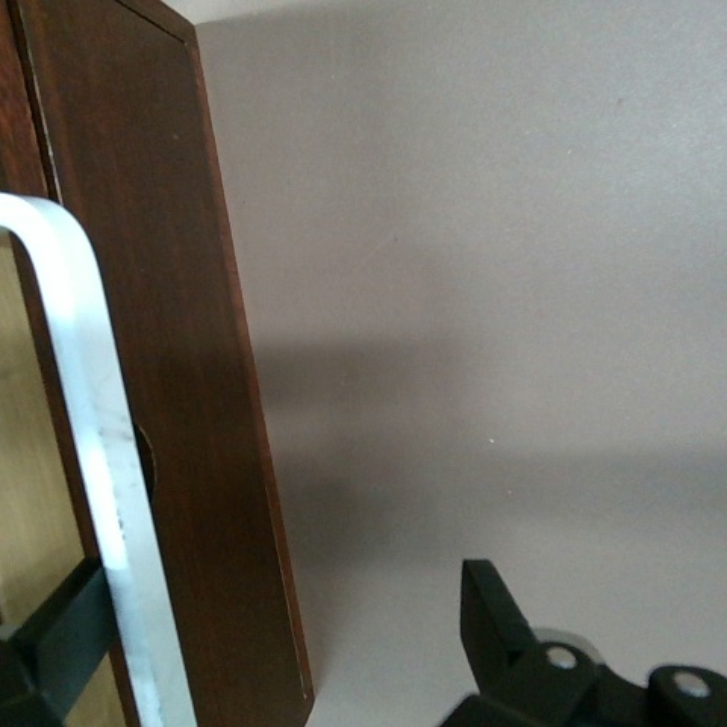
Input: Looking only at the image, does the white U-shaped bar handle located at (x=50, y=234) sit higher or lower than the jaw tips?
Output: Higher
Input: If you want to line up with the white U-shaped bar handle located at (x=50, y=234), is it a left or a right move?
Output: Left
